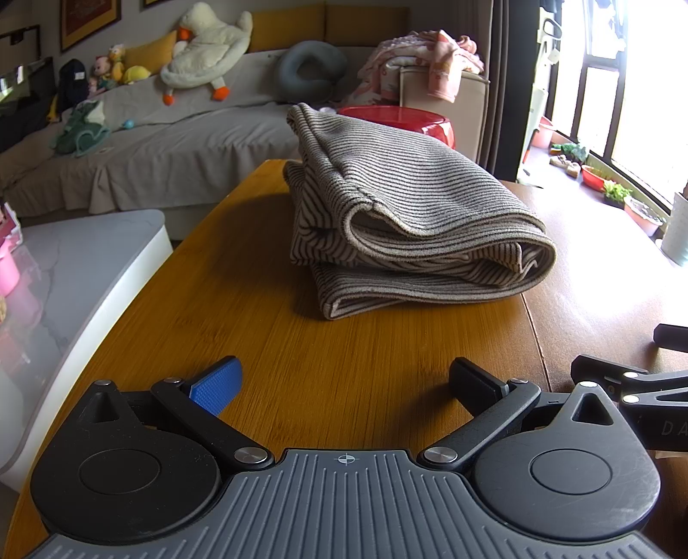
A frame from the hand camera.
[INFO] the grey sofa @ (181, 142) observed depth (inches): 35.7
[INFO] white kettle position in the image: Not in frame
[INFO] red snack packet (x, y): Not in view
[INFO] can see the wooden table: Yes
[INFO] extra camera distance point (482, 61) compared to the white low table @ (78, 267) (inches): 13.8
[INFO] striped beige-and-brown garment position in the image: (404, 215)
